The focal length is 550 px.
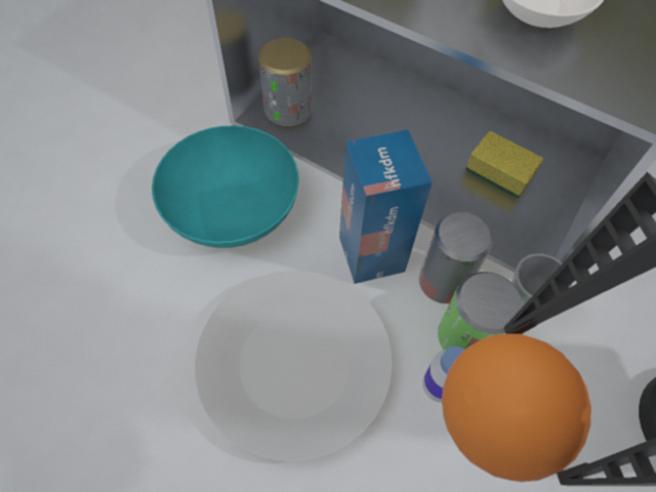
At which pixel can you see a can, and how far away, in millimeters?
(479,310), 587 millimeters

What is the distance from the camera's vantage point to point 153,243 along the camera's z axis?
748 millimetres

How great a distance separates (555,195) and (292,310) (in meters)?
0.411

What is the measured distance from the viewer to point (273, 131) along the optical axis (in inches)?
33.05

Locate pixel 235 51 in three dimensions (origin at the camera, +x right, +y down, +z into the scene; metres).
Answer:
(-0.128, -0.269, 0.762)

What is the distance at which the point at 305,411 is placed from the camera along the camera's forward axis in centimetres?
63.4

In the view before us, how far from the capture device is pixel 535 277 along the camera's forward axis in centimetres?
68.9

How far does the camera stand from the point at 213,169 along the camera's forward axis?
0.797 meters

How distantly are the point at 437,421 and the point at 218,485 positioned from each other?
9.99 inches

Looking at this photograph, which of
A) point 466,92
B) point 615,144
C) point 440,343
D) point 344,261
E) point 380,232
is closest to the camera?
point 380,232

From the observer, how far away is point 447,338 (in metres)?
0.648

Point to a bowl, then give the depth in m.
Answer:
[226,186], 0.794 m

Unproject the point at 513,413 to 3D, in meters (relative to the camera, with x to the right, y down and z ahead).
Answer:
(0.093, 0.084, 0.275)

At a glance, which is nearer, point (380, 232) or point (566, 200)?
point (380, 232)

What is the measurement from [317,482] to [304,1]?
0.688 meters

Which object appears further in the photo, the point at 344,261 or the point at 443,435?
the point at 344,261

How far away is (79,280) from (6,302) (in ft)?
0.297

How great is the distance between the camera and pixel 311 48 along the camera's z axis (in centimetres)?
93.4

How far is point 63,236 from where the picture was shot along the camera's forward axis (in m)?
0.751
